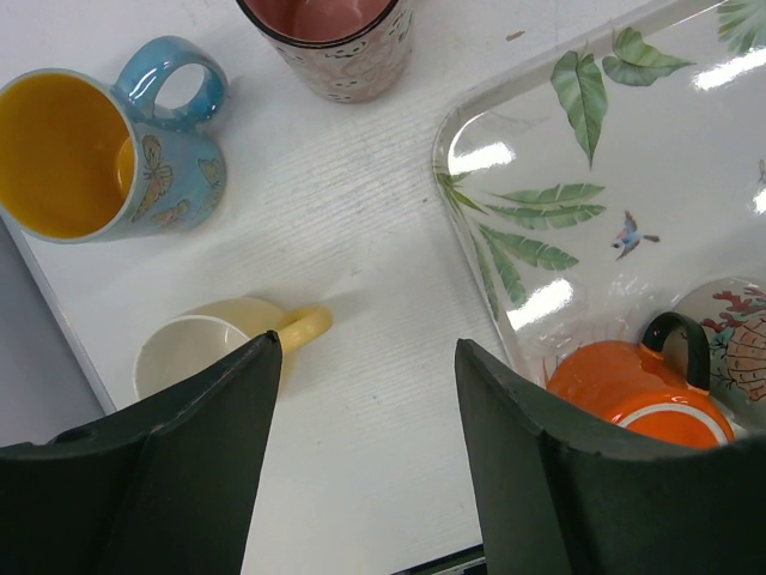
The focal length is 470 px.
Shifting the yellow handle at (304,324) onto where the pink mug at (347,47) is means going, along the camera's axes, 2.7 cm to the right, 13.1 cm up and 4.7 cm back.
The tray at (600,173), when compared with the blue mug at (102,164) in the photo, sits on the right.
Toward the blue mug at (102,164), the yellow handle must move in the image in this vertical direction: up.
